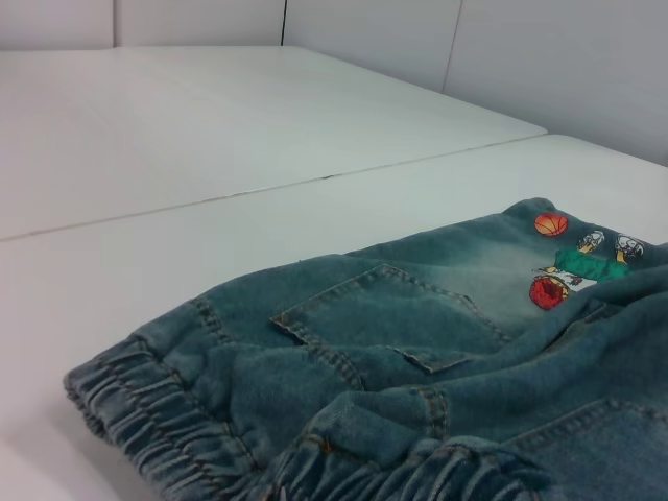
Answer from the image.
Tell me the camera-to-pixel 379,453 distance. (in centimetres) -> 27.8 cm
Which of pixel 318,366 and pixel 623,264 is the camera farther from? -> pixel 623,264
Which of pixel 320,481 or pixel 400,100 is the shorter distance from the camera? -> pixel 320,481
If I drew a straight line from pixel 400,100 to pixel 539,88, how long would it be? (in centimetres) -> 22.3 cm
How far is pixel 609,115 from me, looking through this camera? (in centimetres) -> 96.3 cm
